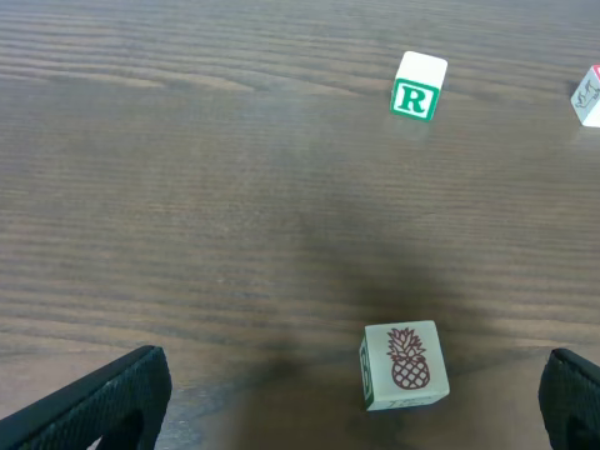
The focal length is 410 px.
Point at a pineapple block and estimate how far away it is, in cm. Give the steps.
Location: (405, 380)
Opposite edges: (399, 322), (408, 405)
Apparent size = sqrt((408 - 399)^2 + (405 - 322)^2) = 83 px
Physical size: about 3.2 cm
Depth = focal length * physical size / apparent size = 410 * 3.2 / 83 = 15.8 cm
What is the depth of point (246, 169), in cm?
24.3
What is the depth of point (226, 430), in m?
0.17
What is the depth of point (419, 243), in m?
0.23
